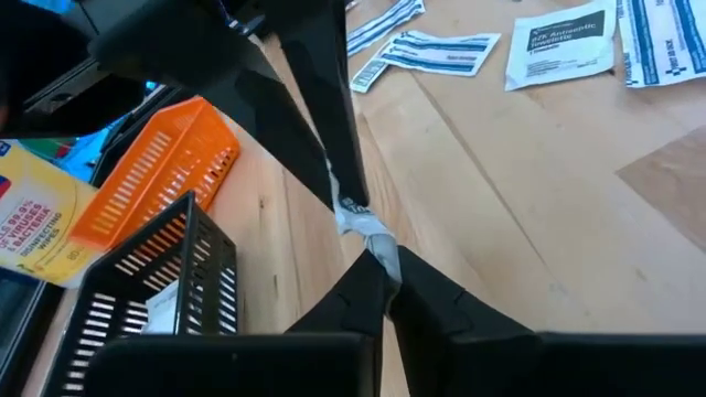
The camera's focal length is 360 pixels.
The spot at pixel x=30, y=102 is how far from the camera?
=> 115 millimetres.
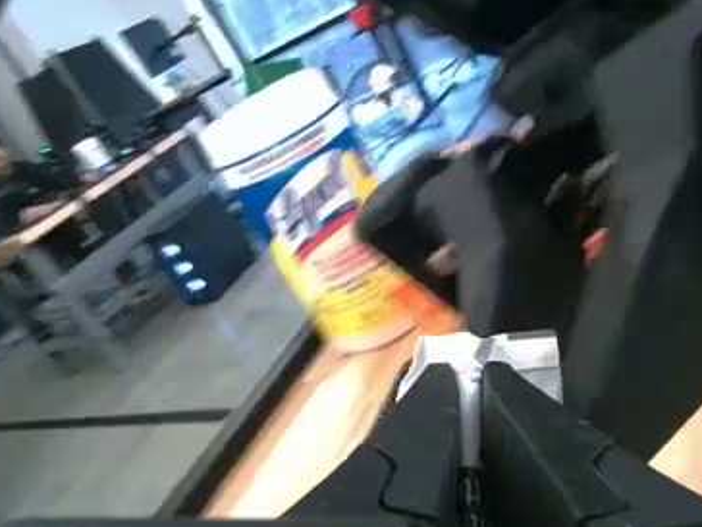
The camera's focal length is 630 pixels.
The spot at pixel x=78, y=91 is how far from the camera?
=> 3573 millimetres.
